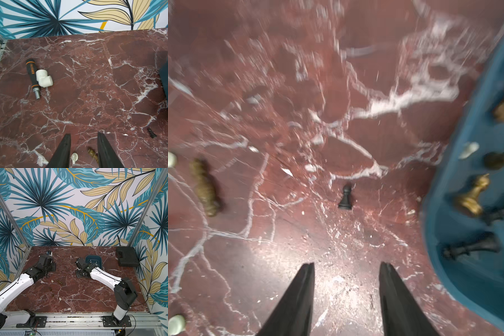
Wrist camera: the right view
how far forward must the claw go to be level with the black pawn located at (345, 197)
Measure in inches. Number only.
4.0
